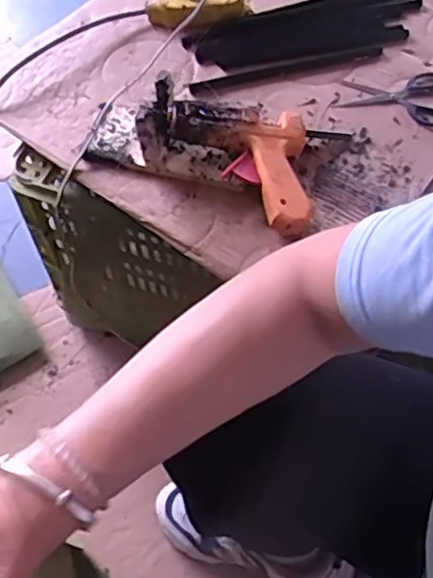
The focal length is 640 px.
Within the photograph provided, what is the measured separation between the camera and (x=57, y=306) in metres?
1.020

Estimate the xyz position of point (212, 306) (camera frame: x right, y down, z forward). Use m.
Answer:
(-0.002, 0.011, 0.399)

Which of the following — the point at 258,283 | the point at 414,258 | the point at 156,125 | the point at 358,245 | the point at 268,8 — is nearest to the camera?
the point at 414,258

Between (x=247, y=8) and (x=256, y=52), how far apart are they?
10.2cm

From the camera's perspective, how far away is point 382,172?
28.62 inches

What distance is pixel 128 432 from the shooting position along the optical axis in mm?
380

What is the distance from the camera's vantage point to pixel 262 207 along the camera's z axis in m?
0.695

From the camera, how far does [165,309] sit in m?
0.919

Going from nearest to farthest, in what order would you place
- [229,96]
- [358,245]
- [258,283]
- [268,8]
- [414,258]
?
1. [414,258]
2. [358,245]
3. [258,283]
4. [229,96]
5. [268,8]

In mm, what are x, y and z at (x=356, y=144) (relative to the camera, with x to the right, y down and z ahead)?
(168, -173, 744)

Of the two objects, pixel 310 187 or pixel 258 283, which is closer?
pixel 258 283

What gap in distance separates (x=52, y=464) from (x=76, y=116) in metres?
0.527

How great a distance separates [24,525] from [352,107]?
0.605 m

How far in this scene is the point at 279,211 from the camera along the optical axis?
0.668 meters

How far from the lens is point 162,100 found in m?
0.698

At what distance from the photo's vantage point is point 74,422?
0.385 m

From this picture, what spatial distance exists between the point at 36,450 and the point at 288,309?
165 millimetres

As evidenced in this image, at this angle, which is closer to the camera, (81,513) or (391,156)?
(81,513)

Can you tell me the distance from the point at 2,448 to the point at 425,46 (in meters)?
0.800

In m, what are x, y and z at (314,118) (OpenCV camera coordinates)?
(0.122, -0.213, 0.773)

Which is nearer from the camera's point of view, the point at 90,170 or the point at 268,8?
the point at 90,170

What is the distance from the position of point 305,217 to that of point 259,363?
1.000 feet

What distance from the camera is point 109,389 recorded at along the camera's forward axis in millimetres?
390
